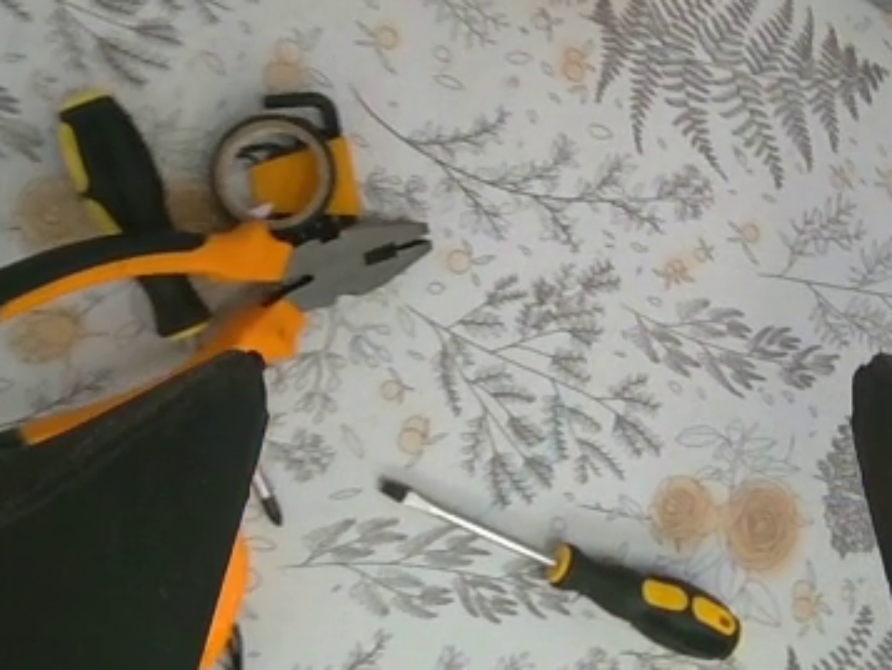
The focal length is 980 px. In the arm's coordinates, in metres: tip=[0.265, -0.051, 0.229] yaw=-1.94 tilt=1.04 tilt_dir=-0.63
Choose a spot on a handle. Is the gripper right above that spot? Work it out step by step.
Handle: pixel (668, 611)
Where the gripper would land: (311, 359)
Gap right in the image ≈ 0.133 m
Gap up in the image ≈ -0.095 m
Image right, in the arm's axes = (cos(yaw), sin(yaw)) = (cos(-1.94), sin(-1.94)) = (-0.361, -0.933)
Image up, in the arm's axes = (-sin(yaw), cos(yaw)) = (0.933, -0.361)
Move = gap right × image right + gap up × image up = 0.133 × (-0.361, -0.933) + (-0.095) × (0.933, -0.361) = (-0.137, -0.090) m
Goal = tip + move = (0.265, -0.051) + (-0.137, -0.090) = (0.128, -0.141) m
Distance to move = √((-0.137)² + (-0.090)²) = 0.164 m
Lined up (within 0.02 m)? 0.164 ≥ 0.02, so no
